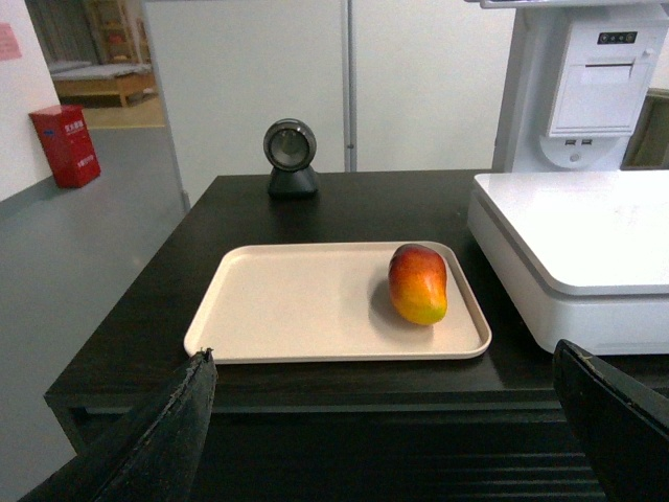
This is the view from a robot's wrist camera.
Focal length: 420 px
[request] Tell me which of the oval red-and-yellow mango at pixel (419, 281) and the flat beige tray at pixel (283, 302) is more distant from the lens.
[reply] the flat beige tray
[request] What's the distance from my viewpoint to the black bench at pixel (335, 205)? (Unit: centimeters)
[reply] 73.2 centimetres
[request] distance the spot at pixel (345, 290) and the flat beige tray at pixel (283, 302)
(Unit: centimeters)
[reply] 7.4 centimetres
[request] How far is the spot at pixel (345, 290) from where the picture was taken? (Unit: centimeters)
[reply] 50.5 centimetres
